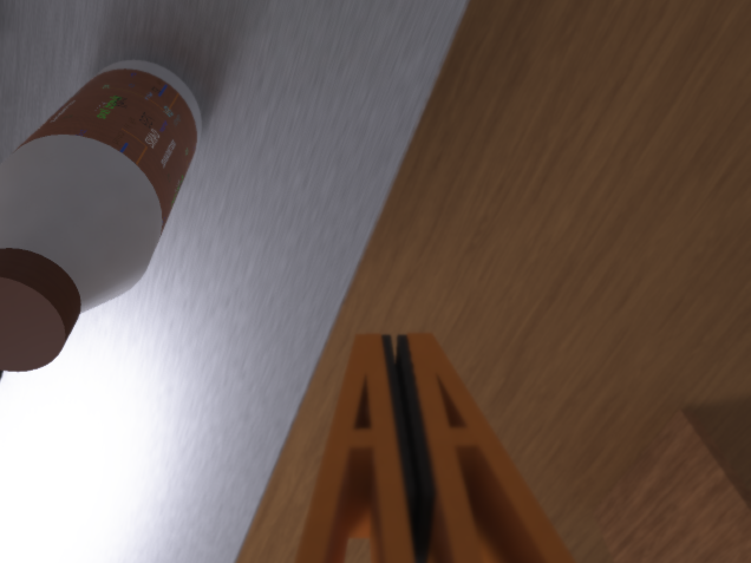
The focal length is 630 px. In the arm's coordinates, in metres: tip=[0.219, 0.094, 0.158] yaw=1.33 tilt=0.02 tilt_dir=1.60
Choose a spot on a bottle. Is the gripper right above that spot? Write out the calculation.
Bottle: pixel (72, 216)
Spot straight below the gripper: (338, 51)
Gap right in the picture ≈ -0.078 m
Gap up in the picture ≈ -0.013 m
Picture right, in the arm's axes = (cos(yaw), sin(yaw)) = (cos(1.33), sin(1.33)) = (0.238, 0.971)
Picture up, in the arm's axes = (-sin(yaw), cos(yaw)) = (-0.971, 0.238)
Move = gap right * picture right + gap up * picture up = -0.078 * (0.238, 0.971) + (-0.013) * (-0.971, 0.238) = (-0.006, -0.079) m
Target = tip + move = (0.219, 0.094) + (-0.006, -0.079) = (0.213, 0.015) m
Distance to move = sqrt((-0.006)^2 + (-0.079)^2) = 0.079 m
Lined up (within 0.02 m)? 0.079 >= 0.02, so no
